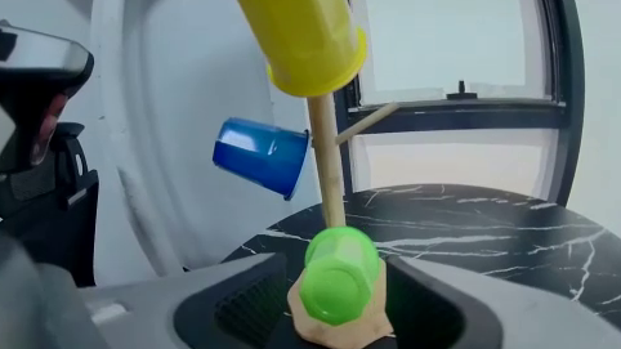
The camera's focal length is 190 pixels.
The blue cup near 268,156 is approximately 48 mm in width.
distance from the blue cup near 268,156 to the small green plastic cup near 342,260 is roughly 101 mm
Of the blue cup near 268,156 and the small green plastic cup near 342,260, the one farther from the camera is the blue cup.
